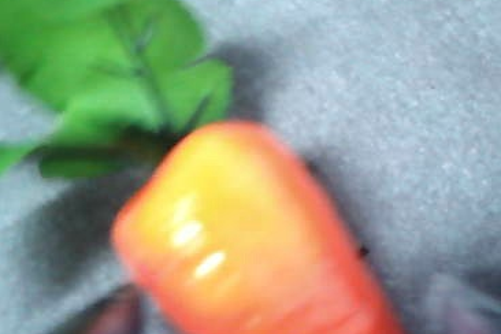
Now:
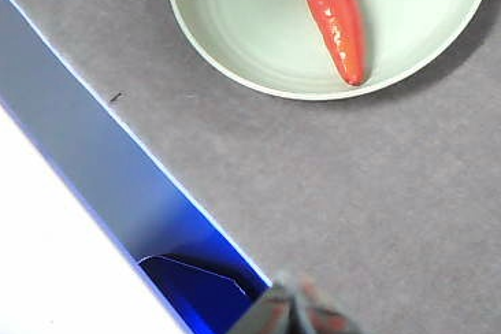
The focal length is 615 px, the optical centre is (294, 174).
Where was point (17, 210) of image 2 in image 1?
out of view
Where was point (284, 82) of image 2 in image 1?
out of view
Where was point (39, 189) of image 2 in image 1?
out of view
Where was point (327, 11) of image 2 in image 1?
out of view
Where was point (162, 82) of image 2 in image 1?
out of view
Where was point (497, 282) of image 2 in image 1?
out of view
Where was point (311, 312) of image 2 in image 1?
on the gripper
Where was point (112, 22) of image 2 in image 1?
out of view
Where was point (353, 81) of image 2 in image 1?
out of view
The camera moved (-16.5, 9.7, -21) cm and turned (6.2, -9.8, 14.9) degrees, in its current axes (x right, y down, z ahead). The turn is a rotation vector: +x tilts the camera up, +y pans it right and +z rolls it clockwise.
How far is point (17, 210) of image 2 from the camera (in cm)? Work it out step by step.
In image 1: out of view, so can't triangulate
Estimated depth ≈ 37.6 cm
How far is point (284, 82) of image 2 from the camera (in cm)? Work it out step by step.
In image 1: out of view, so can't triangulate
Estimated depth ≈ 36.8 cm
